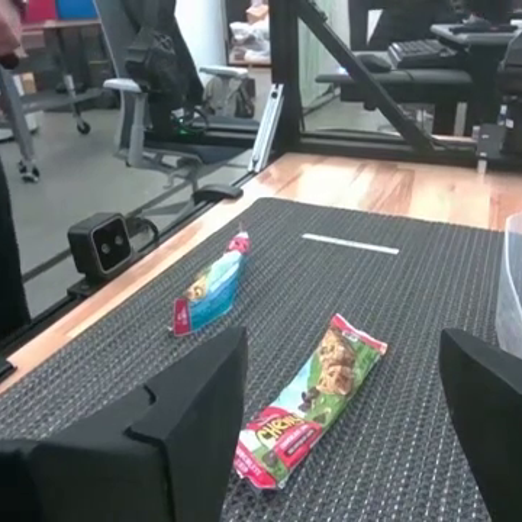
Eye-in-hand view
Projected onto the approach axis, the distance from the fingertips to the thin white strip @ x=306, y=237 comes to 0.386 meters.
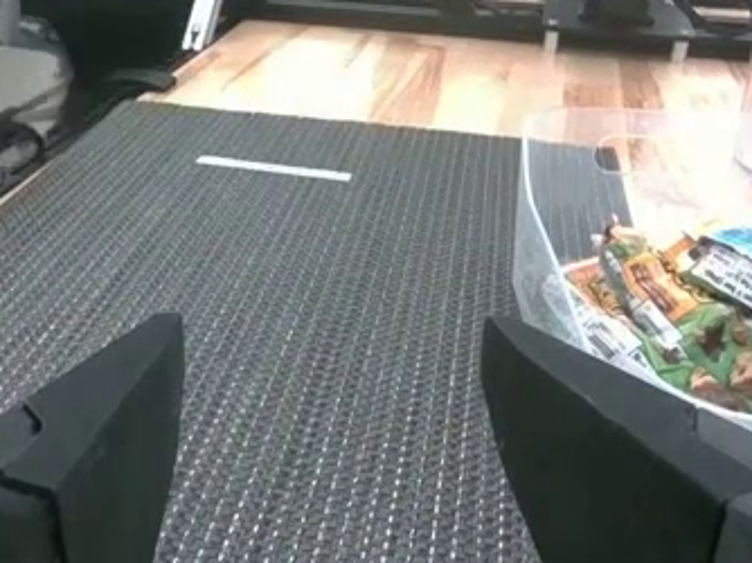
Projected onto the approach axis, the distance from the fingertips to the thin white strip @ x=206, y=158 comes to 0.377 meters.
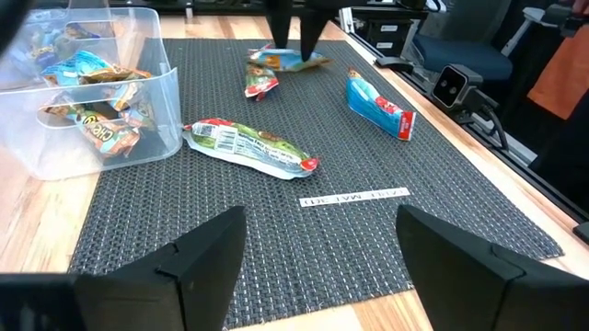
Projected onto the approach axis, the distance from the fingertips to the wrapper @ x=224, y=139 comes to 0.176 meters.
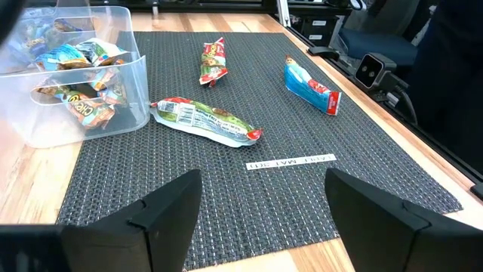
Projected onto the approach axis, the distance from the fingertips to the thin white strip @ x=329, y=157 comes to 0.157 meters.
